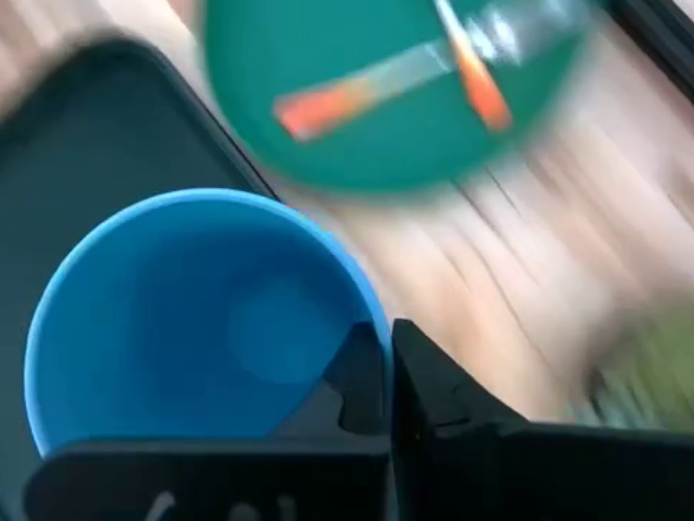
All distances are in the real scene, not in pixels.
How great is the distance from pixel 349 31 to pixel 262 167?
0.115 meters

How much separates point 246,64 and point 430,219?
17.4cm

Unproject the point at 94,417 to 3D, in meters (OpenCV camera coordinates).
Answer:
(-0.060, 0.037, 0.109)

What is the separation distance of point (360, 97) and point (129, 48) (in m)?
0.183

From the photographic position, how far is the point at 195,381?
0.477 ft

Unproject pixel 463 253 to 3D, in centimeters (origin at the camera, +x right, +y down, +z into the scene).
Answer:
(7.8, -0.4, 32.1)

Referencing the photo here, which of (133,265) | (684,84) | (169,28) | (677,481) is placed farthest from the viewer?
(169,28)

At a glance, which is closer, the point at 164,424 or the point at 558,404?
the point at 164,424

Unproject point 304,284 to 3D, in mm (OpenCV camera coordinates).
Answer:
(-15, 8, 160)

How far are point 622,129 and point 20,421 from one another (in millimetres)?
483

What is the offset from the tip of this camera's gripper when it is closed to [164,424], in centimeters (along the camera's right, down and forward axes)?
(-5.6, 2.6, 1.7)

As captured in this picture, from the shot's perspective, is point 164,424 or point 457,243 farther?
point 457,243

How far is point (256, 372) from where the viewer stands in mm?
164

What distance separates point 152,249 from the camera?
0.118m

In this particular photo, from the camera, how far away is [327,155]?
329 millimetres

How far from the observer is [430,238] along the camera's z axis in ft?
1.062

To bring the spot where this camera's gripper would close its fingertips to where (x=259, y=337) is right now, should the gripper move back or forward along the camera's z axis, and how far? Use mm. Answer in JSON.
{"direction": "forward", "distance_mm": 53}

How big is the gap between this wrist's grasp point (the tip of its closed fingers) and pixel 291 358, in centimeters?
6.1

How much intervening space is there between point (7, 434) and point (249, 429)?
1.063 feet

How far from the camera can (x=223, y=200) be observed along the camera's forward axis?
0.331 feet

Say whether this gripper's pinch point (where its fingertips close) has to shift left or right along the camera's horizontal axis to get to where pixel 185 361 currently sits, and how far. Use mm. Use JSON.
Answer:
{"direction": "left", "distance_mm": 56}

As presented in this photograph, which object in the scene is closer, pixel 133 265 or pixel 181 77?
pixel 133 265

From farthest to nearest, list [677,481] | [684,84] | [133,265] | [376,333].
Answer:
1. [684,84]
2. [133,265]
3. [376,333]
4. [677,481]

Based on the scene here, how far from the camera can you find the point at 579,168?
1.033 ft

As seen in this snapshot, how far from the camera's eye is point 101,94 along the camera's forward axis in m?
0.357

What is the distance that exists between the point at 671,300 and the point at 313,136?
0.257m

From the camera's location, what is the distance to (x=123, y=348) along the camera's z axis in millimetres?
123
